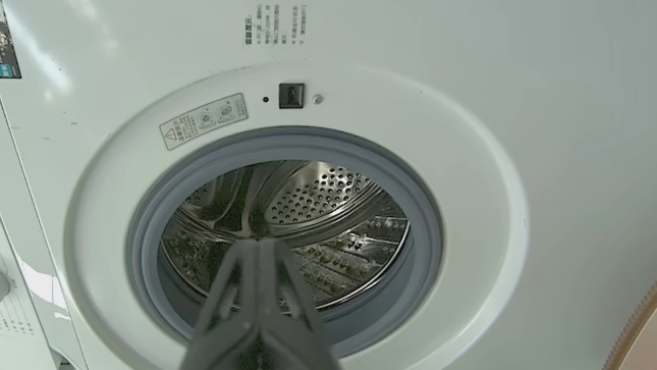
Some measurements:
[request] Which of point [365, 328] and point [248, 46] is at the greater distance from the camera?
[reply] Point [365, 328]
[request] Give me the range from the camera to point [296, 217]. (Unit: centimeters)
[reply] 91.2 cm
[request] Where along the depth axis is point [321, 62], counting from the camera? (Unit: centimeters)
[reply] 41.8 cm
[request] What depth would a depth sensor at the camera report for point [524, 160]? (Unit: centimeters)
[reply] 49.1 cm
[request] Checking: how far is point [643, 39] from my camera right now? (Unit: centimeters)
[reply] 44.7 cm
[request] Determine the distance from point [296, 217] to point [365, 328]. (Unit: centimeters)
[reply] 32.5 cm
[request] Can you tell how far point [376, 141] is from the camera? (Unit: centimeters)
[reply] 47.9 cm
